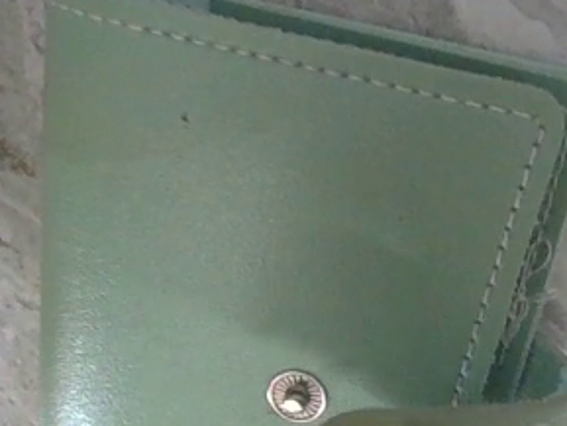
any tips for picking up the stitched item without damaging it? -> grip it gently by a flat part and keep clear of the loose threads on the right edge so they don't snag.
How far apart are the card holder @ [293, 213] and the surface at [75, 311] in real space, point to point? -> Roughly 4.2 centimetres in a straight line.
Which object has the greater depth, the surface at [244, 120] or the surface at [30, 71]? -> Looks like the surface at [30, 71].
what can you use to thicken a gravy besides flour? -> cornstarch mixed with cold water
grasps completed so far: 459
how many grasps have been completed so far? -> 459 grasps have been completed so far.
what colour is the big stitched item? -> light green
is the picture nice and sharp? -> not really, it's a bit soft and grainy, though the main shapes are still clear.
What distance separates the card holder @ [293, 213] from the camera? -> Looks like 10.5 centimetres.
